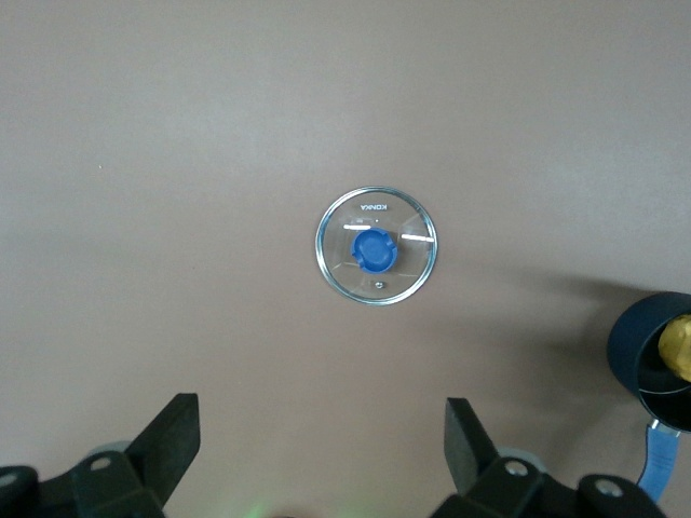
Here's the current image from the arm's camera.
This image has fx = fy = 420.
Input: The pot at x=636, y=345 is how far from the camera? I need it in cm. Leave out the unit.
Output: 52.1
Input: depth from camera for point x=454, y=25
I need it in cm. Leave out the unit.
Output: 54.7
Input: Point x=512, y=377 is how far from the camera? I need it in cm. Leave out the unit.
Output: 62.1
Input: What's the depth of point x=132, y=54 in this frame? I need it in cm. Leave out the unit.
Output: 59.5
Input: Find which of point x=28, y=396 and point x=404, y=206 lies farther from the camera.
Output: point x=28, y=396
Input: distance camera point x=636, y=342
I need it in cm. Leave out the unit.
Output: 52.4
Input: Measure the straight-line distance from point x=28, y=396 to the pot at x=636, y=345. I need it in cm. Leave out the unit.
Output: 93.8
